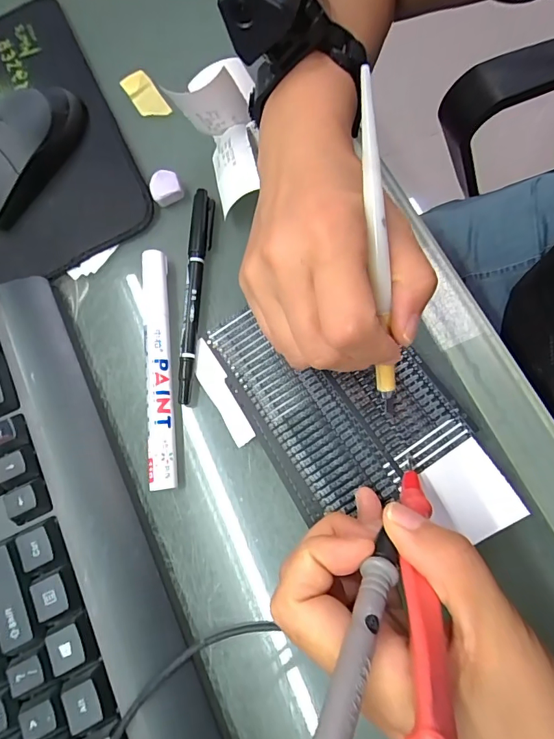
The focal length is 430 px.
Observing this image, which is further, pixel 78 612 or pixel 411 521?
pixel 78 612

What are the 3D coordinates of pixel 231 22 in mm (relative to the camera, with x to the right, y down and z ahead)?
(-22, -164, 207)

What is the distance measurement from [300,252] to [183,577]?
0.179 metres

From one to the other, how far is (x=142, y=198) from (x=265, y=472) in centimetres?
19.8

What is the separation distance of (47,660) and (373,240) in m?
0.240

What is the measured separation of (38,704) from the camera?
194 mm

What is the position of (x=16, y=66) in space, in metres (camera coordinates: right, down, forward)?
(-0.206, -0.239, 0.344)

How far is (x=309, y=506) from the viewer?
0.222 meters

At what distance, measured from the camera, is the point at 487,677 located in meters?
0.136

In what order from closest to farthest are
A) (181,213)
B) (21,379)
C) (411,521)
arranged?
(411,521) < (21,379) < (181,213)

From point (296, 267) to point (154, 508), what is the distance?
15.5 cm

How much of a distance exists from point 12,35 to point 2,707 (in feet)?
1.510

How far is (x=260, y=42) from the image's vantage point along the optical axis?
0.700ft

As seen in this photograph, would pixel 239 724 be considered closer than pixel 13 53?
Yes

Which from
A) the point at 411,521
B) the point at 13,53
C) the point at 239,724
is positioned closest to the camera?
the point at 411,521

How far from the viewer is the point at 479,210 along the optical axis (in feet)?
1.615

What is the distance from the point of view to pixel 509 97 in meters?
0.459

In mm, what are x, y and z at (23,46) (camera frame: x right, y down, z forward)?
(-204, -259, 350)

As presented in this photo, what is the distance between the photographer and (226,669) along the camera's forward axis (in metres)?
0.219

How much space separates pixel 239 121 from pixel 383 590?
273 mm

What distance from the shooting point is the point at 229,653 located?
0.218 metres

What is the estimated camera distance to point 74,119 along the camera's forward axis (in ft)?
1.004

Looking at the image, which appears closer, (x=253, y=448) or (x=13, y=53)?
(x=253, y=448)
